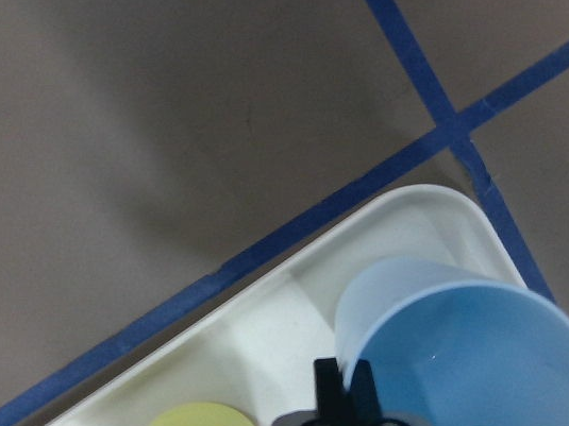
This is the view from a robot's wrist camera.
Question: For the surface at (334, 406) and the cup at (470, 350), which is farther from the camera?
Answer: Probably the cup at (470, 350).

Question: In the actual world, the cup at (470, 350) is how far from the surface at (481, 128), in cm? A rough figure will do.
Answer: It's about 9 cm.

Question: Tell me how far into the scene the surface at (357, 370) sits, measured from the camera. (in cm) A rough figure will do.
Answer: The depth is 15 cm.

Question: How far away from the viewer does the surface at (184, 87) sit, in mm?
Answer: It's roughly 195 mm from the lens.

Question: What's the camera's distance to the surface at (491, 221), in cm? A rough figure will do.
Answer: The depth is 22 cm.

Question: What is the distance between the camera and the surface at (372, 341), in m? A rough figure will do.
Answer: About 0.22 m from the camera.

